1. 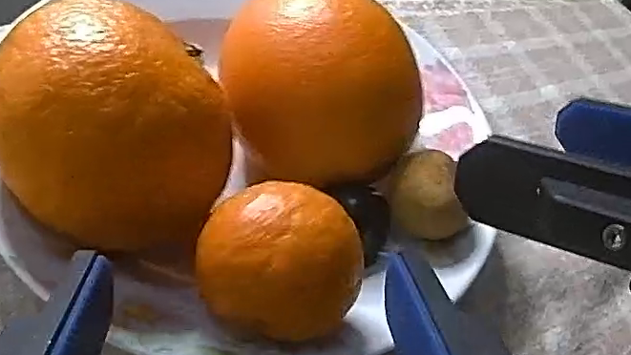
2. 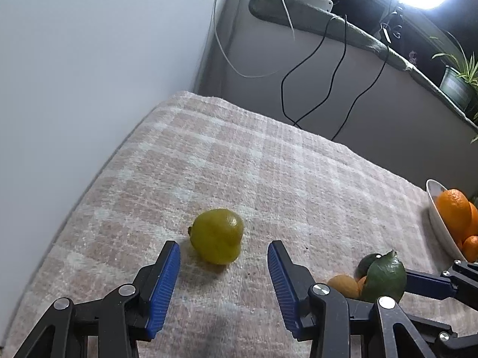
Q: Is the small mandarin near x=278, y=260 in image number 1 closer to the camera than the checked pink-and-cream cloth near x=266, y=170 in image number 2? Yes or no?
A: yes
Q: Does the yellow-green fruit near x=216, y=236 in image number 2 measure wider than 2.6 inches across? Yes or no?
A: no
